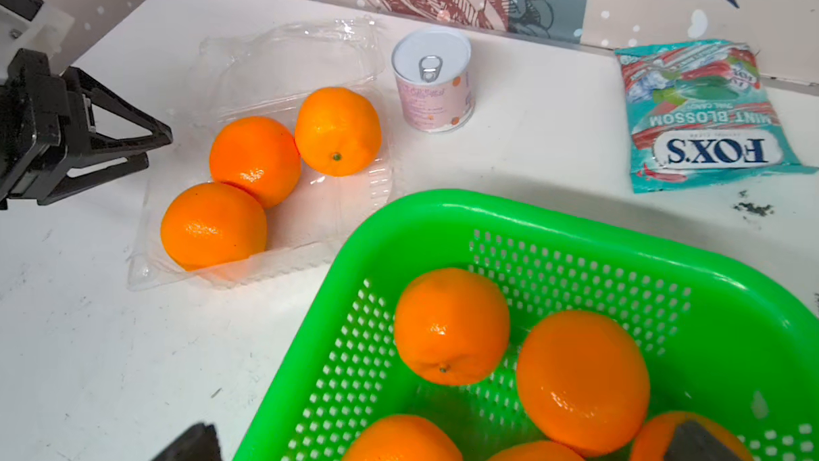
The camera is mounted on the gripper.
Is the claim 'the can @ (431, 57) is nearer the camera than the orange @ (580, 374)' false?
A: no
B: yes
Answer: B
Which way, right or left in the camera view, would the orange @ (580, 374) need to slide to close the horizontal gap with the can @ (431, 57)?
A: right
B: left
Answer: B
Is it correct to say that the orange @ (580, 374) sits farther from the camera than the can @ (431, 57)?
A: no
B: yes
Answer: A
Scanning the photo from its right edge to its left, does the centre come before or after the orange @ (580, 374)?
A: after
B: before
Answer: A
